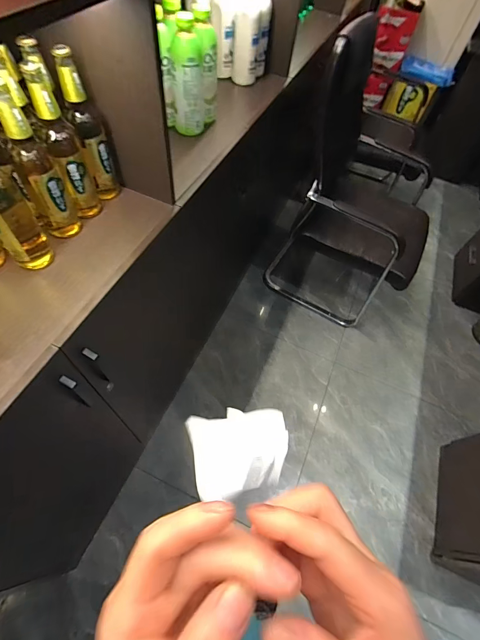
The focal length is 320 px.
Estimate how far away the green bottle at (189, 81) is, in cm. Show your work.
Edges: (184, 10), (191, 136)
Physical size ≈ 31.6 cm
Apparent size = sqrt((191 - 184)^2 + (136 - 10)^2) = 126 px
Depth = focal length * physical size / apparent size = 320 * 31.6 / 126 = 80.3 cm
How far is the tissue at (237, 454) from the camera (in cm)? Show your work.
Edges: (188, 438), (289, 438)
Physical size ≈ 9.3 cm
Apparent size = 289 - 188 = 101 px
Depth = focal length * physical size / apparent size = 320 * 9.3 / 101 = 29.5 cm
